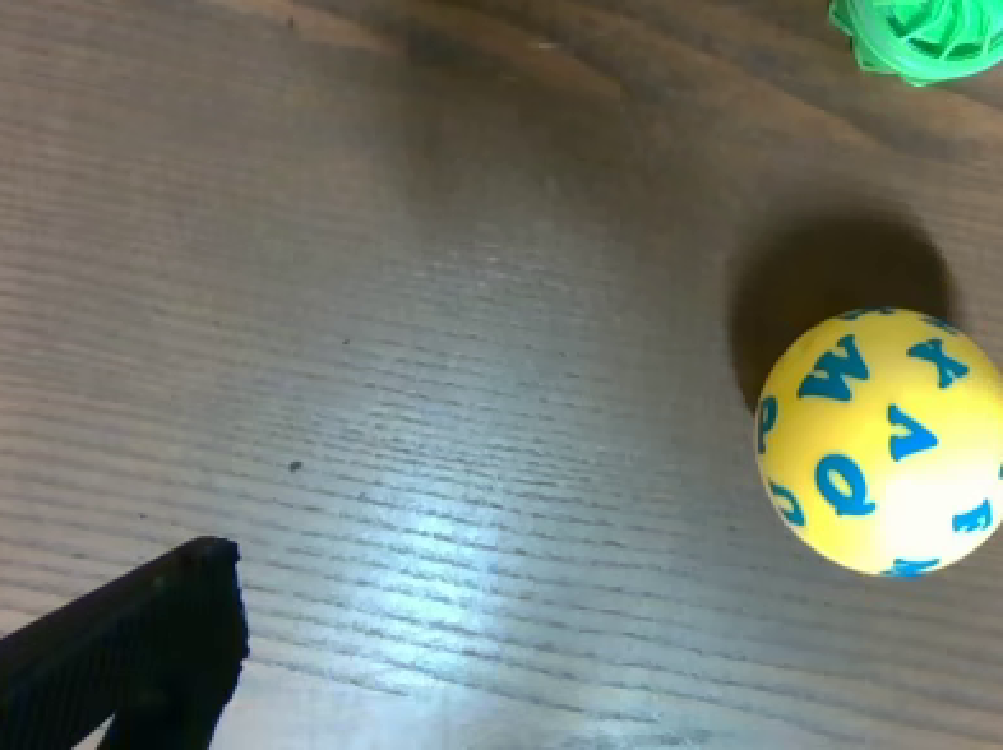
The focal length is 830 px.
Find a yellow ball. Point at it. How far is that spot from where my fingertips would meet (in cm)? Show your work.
Where the fingertips would meet: pixel (619, 586), depth: about 9.5 cm
Yellow ball: pixel (889, 427), depth: about 18.2 cm
Ahead = object depth - fingertip depth = 18.2 - 9.5 = 8.7 cm
Right of the fingertips: about 5.8 cm
Down from the fingertips: about -0.4 cm
Total distance = sqrt(ahead^2 + right^2 + down^2) = sqrt(8.7^2 + 5.8^2 + (-0.4)^2) = 10.5 cm
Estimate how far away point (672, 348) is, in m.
0.24
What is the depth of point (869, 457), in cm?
18.2
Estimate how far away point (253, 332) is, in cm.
22.5
